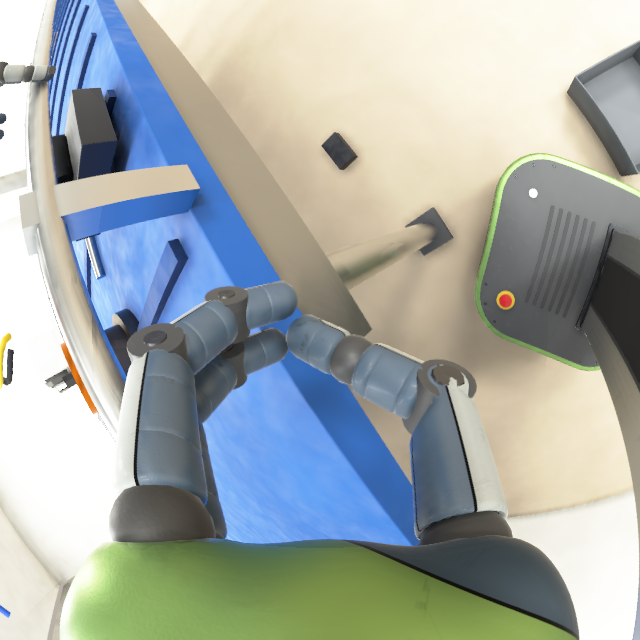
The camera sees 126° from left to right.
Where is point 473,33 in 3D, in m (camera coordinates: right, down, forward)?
(0.489, -0.913, 0.501)

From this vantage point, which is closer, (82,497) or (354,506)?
(354,506)

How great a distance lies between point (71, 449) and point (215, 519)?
16.722 ft

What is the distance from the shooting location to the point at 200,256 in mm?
234

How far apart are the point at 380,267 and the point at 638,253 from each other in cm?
50.1

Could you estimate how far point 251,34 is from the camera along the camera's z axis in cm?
89.5

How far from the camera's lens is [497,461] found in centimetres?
103.8

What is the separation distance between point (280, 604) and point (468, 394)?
7.3 cm

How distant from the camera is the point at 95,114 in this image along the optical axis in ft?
0.689

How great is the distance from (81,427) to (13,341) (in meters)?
1.858

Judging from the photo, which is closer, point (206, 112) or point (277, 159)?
point (206, 112)

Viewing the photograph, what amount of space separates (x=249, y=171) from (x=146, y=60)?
0.271 meters

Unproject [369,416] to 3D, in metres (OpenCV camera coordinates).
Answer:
(0.249, 0.484, 1.389)

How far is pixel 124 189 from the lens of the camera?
15.7cm

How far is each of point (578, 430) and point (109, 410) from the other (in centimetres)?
136.3

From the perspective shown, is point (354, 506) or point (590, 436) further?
point (590, 436)

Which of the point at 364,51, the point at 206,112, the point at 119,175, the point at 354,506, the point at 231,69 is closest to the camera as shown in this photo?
the point at 119,175

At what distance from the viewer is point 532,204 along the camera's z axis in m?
0.492

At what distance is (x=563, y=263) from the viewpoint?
49.2 cm

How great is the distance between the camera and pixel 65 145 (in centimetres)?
23.1

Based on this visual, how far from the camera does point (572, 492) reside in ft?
2.706

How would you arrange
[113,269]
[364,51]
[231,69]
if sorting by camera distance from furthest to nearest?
[231,69], [364,51], [113,269]

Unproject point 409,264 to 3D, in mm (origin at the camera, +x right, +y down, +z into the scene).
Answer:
(320, -198, 991)
